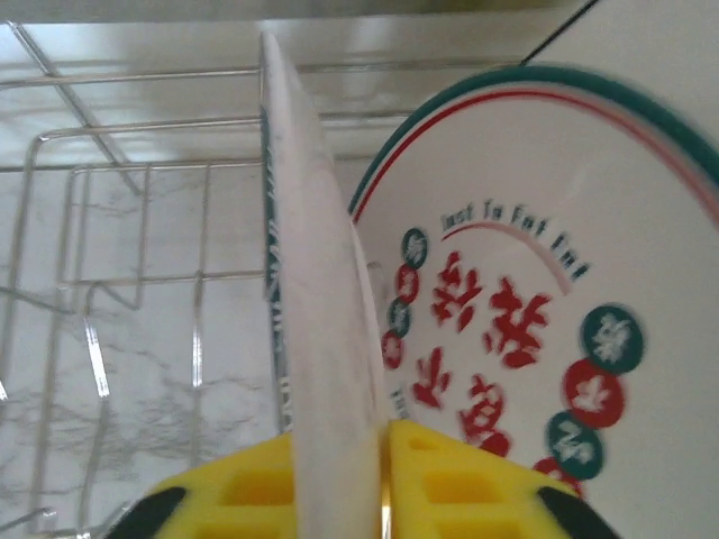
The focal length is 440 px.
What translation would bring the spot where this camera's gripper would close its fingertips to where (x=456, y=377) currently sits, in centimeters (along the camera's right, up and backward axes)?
(3.2, 0.1, -5.5)

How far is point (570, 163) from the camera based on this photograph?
10.8 centimetres

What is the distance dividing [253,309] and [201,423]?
0.206ft

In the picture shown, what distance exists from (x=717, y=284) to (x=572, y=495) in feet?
0.163

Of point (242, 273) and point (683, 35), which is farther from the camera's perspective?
point (242, 273)

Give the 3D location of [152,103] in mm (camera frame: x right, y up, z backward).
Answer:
(-97, 79, -205)

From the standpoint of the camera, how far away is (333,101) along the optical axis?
0.211 metres

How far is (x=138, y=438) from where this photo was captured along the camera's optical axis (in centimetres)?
21.8

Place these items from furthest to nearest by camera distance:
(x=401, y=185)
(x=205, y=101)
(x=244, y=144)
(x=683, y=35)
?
(x=244, y=144), (x=205, y=101), (x=401, y=185), (x=683, y=35)

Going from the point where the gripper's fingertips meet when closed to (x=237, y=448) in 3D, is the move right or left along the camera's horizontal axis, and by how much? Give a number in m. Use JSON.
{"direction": "left", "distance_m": 0.061}

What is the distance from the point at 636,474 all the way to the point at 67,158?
0.955ft

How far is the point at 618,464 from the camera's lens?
0.099 m

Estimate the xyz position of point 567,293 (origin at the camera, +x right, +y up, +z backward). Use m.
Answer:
(0.054, -0.005, -0.113)

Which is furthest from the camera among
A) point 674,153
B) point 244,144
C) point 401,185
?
point 244,144

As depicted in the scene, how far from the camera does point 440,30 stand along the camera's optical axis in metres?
0.177

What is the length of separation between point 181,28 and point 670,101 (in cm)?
16.5

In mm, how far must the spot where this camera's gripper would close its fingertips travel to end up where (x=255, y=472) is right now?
29

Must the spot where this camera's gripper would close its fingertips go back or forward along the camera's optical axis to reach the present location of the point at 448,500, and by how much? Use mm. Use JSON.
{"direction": "back", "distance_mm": 21}

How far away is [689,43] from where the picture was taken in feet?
0.345

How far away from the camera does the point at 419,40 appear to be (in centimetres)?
18.1

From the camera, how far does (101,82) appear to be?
7.50 inches

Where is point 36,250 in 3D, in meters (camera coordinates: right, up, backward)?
(-0.179, 0.012, -0.243)

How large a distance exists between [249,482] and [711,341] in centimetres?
8.7

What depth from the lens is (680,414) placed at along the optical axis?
8.7 cm

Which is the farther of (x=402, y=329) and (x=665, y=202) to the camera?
(x=402, y=329)

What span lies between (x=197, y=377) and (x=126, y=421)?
1.58 inches

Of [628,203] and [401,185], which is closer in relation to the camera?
[628,203]
